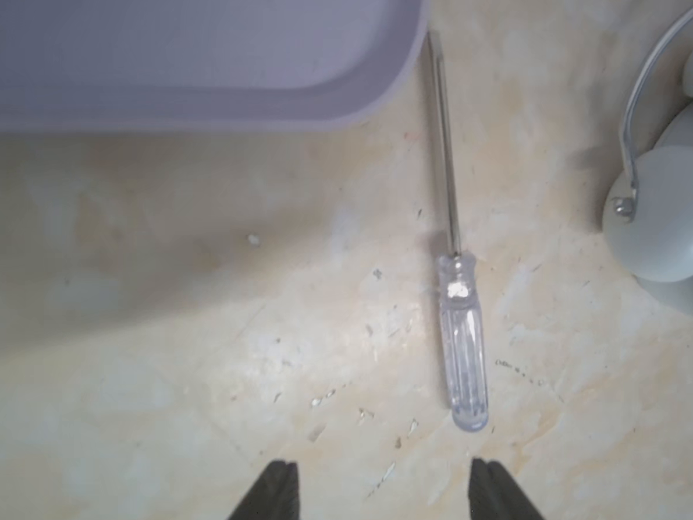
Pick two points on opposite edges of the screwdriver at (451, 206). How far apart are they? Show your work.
Physical span ~ 14.9 cm
Edges: (439, 38), (469, 431)
Apparent span = sqrt((469 - 439)**2 + (431 - 38)**2) = 394 px
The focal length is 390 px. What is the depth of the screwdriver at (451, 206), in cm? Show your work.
Depth = focal length * physical span / apparent span = 390 * 14.9 / 394 = 14.7 cm
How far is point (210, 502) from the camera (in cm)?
14.3
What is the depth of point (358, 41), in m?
0.11
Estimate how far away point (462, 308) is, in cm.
15.6
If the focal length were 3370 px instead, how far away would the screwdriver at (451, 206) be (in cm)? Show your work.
Depth = focal length * physical span / apparent span = 3370 * 14.9 / 394 = 127.4 cm
